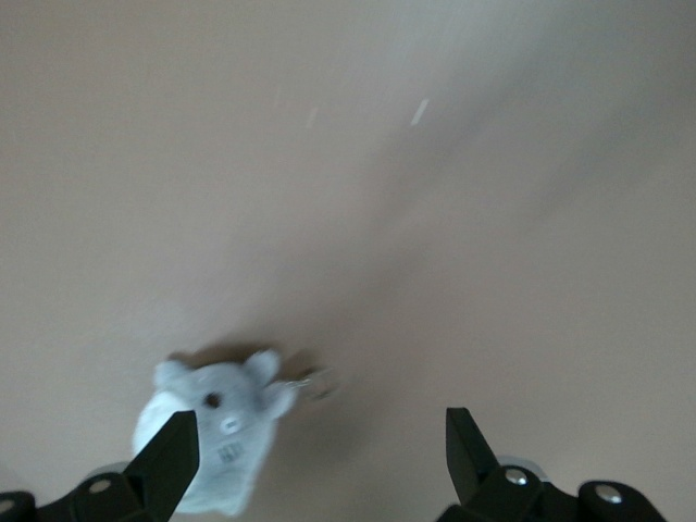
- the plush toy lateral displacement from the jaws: 6.8 centimetres to the left.
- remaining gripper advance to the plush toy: 12.2 centimetres.
